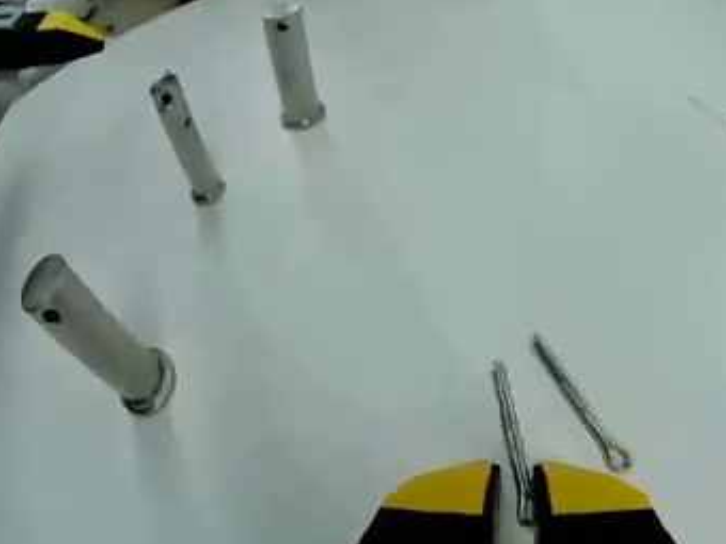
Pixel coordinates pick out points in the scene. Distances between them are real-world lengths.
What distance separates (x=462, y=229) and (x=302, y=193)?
0.07 meters

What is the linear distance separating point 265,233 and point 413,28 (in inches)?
8.13

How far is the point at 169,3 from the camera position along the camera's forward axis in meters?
3.04

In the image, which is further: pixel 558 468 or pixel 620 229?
pixel 620 229

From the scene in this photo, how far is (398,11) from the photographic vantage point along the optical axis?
0.32 m

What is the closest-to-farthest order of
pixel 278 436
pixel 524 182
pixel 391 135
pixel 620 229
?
pixel 278 436
pixel 620 229
pixel 524 182
pixel 391 135

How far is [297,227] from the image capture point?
19.1 cm

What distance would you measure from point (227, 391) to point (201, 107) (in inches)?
7.81

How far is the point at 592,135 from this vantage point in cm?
20.0

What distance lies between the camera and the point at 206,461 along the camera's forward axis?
0.14m

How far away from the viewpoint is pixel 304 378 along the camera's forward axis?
0.15 metres

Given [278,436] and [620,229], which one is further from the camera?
[620,229]

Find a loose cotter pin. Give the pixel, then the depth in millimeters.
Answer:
[577, 402], 125 millimeters

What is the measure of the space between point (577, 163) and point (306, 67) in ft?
0.47

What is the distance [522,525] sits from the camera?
0.355ft

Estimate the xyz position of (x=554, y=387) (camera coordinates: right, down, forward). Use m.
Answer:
(0.059, 0.037, 0.131)

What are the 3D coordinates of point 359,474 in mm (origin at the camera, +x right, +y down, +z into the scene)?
(-4, 60, 127)

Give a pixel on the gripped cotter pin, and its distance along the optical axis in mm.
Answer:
[513, 427], 126 mm

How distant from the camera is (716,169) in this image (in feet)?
0.57
